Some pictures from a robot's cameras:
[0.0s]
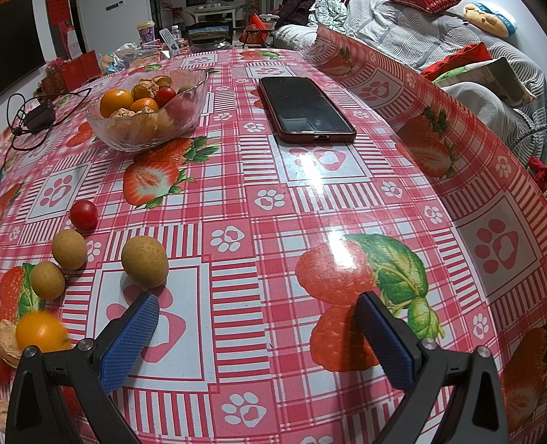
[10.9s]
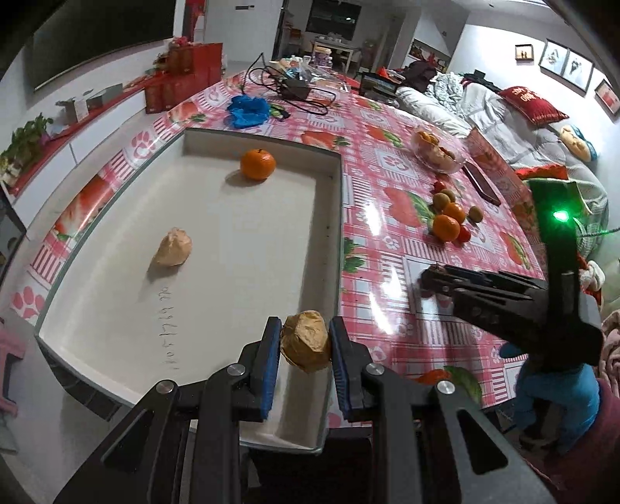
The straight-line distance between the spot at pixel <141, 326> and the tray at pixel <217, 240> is 9.4 centimetres.
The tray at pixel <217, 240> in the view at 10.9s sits 19.2 centimetres from the camera.
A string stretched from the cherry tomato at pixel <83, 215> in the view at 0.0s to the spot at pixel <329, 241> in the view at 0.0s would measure 16.1 centimetres.
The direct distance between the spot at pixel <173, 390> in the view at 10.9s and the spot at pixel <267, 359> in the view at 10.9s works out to 3.7 centimetres.
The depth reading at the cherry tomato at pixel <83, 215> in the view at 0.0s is 11.7 centimetres.
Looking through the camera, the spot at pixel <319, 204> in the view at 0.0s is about 15.1 centimetres away.
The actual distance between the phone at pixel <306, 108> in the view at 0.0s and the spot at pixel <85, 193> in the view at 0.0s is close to 22.2 centimetres.
